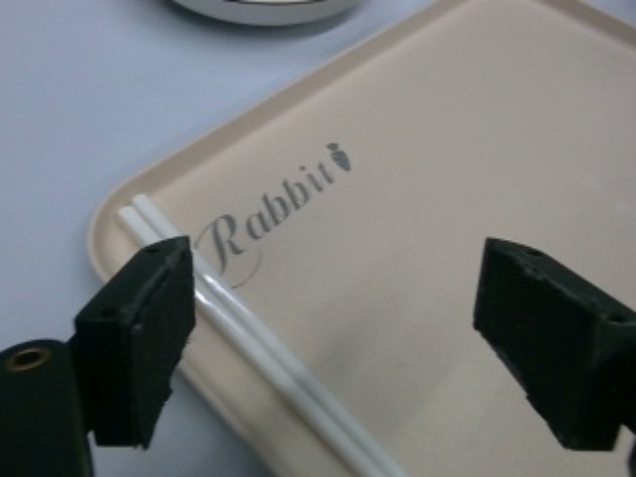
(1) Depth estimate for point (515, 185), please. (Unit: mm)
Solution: It's roughly 235 millimeters from the lens.
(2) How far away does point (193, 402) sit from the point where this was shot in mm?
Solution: Approximately 155 millimeters.
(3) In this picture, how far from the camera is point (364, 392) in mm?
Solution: Approximately 165 millimeters.
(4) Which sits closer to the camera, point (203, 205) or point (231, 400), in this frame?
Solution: Point (231, 400).
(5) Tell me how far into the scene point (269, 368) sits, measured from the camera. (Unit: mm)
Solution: Its depth is about 164 millimeters.
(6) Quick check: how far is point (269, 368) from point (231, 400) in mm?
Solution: Close to 18 millimeters.
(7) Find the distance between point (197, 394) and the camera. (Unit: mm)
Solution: Point (197, 394) sits about 156 millimeters away.
